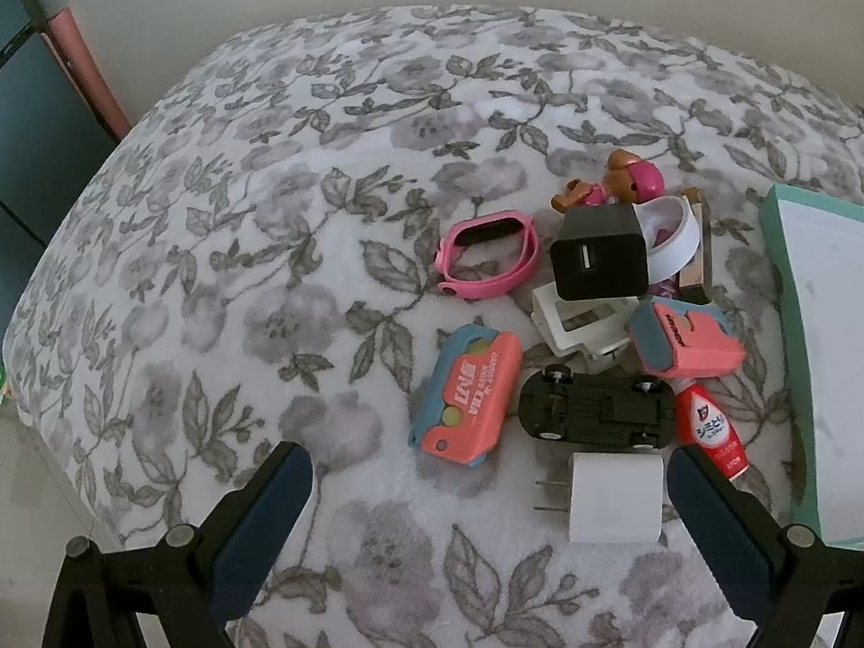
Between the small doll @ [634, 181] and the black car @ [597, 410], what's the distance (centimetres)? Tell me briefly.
Just about 14.2 cm.
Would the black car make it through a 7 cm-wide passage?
yes
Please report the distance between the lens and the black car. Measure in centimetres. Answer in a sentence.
It's roughly 19.1 cm from the lens.
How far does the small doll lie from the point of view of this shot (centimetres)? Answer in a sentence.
That's 23.7 cm.
